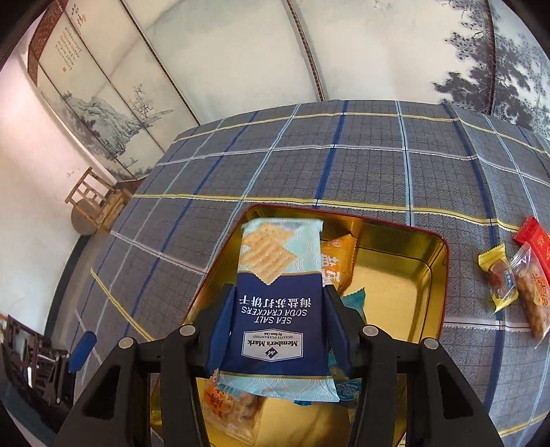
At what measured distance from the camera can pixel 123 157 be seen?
1.343 meters

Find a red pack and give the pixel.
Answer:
(538, 241)

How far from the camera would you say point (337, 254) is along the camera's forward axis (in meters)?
0.187

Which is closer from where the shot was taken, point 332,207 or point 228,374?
point 228,374

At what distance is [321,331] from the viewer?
93 millimetres

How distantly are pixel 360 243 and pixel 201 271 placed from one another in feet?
0.634

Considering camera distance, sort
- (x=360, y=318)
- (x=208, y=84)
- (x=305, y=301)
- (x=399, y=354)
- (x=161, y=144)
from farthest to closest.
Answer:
(x=161, y=144)
(x=208, y=84)
(x=305, y=301)
(x=360, y=318)
(x=399, y=354)

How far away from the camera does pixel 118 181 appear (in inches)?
66.64

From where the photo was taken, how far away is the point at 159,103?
0.803 meters

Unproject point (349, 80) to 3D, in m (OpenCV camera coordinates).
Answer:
(0.223, -0.434, 0.517)

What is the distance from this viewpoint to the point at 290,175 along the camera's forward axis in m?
0.306

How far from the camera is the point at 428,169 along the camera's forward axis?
0.764 ft

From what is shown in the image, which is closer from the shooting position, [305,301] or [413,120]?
[305,301]

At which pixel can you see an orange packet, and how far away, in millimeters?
(338,262), 183 millimeters

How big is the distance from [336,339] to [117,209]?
2.311 meters

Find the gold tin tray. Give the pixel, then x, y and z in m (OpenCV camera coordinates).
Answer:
[399,276], at (0.119, 0.050, 0.176)

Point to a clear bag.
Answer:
(535, 294)

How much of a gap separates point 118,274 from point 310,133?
442 mm

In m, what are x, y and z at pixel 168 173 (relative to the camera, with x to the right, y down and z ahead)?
(-0.254, -0.122, 0.462)

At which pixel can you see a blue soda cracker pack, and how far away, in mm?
(276,294), 106 mm

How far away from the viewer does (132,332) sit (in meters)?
0.235

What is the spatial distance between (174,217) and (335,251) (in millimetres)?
281
